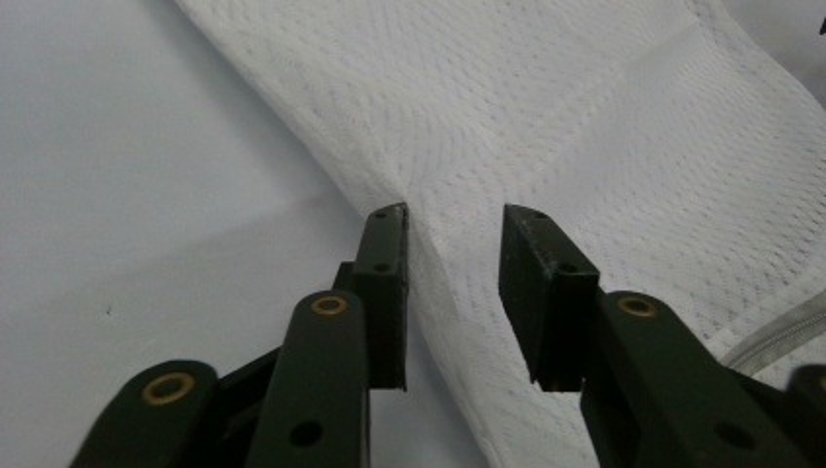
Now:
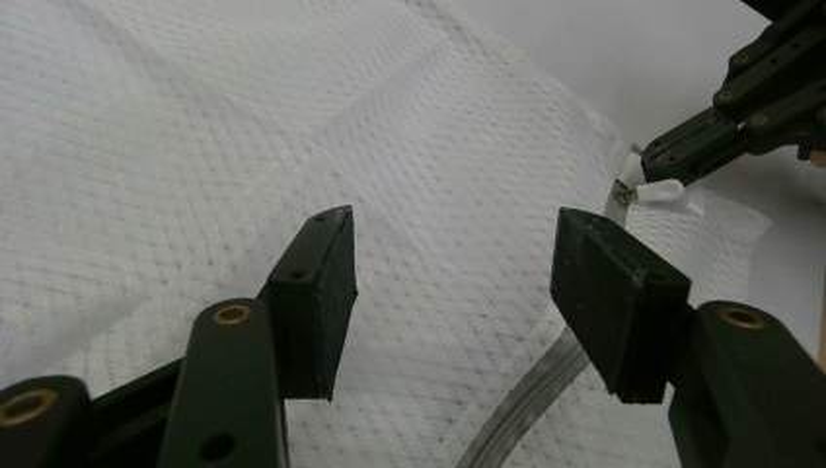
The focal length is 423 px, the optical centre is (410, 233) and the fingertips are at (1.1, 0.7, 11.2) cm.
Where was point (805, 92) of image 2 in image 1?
out of view
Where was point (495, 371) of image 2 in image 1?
[736, 317]
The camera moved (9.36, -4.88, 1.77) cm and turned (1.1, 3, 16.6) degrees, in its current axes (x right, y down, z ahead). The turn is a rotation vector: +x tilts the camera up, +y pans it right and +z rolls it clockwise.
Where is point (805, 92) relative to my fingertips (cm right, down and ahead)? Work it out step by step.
Same point in image 1: out of view, so can't triangulate
Depth ≈ 18.1 cm
Right of the camera = (x − centre x) × depth ÷ focal length = (805 − 410) × 18.1 ÷ 423 = 16.9 cm
Down from the camera = (y − centre y) × depth ÷ focal length = (92 − 233) × 18.1 ÷ 423 = -6.0 cm
From the fingertips = (right, down, depth) − fingertips = (16.9, -6.0, 18.1) − (1.1, 0.7, 11.2) = (15.8, -6.7, 6.9) cm
Between the fingers? no
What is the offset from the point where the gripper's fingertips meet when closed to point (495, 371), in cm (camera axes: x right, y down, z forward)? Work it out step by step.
Same point in image 1: (736, 317)
Lens distortion: small
Corrected for the turn = (736, 317) rotated by (-1.1, -3, -16.6) degrees = (714, 232)
Disparity in x = 714 − 495 = 219 px
Pixels from centre = 714 − 410 = 304 px
Depth = (focal length × move right − pixels from centre × move ahead) ÷ disparity = (423 × 9.36 − 304 × 1.77) ÷ 219 = (3959.28 − 538.08) ÷ 219 = 3421.2 ÷ 219 = 15.6 cm
Right of the camera = (x − centre x) × depth ÷ focal length = (495 − 410) × 15.6 ÷ 423 = 3.1 cm
Down from the camera = (y − centre y) × depth ÷ focal length = (371 − 233) × 15.6 ÷ 423 = 5.1 cm
From the fingertips = (right, down, depth) − fingertips = (3.1, 5.1, 15.6) − (1.1, 0.7, 11.2) = (2.0, 4.4, 4.4) cm
Between the fingers? no
